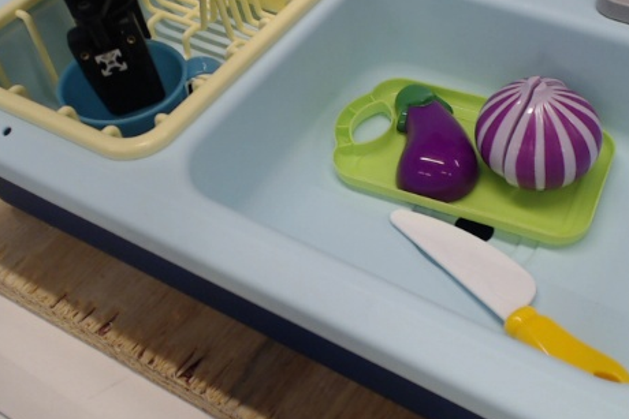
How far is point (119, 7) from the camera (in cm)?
41.0
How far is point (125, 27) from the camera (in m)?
0.342
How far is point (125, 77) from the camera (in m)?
0.367
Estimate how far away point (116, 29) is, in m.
0.342
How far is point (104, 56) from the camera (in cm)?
33.8
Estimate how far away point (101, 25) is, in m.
0.332
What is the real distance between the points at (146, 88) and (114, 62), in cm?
3.5
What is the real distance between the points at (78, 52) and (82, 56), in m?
0.003
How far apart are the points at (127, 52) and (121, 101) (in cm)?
3.2
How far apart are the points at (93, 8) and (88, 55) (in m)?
0.026
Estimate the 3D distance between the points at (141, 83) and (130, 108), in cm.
1.4
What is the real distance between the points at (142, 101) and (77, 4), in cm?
6.0
